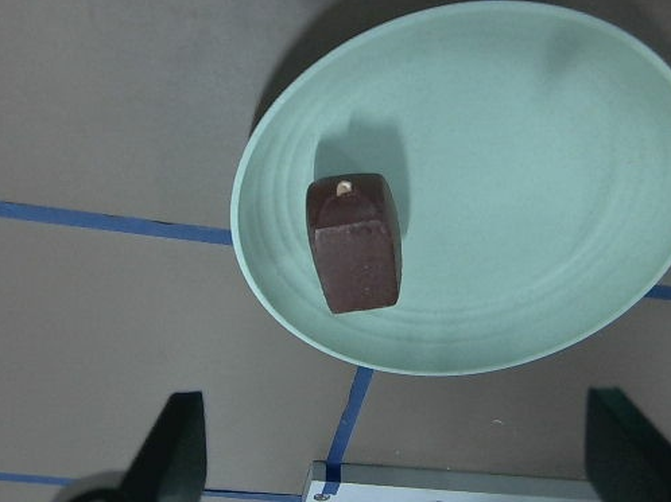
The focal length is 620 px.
1. What distance is the plate at pixel (x=535, y=141) from the robot's fingertips?
[A] 28.6 centimeters
[B] 55.9 centimeters
[C] 109.1 centimeters
[D] 14.7 centimeters
[D]
